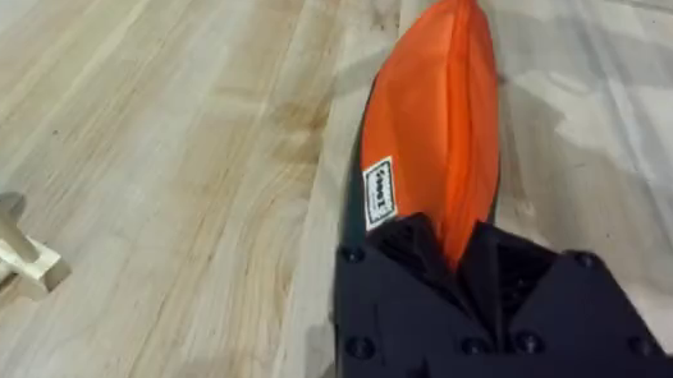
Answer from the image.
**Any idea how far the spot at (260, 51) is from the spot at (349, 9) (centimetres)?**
10.8 centimetres

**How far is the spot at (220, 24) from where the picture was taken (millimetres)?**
404 millimetres

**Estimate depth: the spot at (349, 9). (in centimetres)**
43.9 centimetres

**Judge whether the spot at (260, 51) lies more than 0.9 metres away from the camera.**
No

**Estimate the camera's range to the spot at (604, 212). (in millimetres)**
306 millimetres

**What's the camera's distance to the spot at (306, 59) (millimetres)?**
383 millimetres

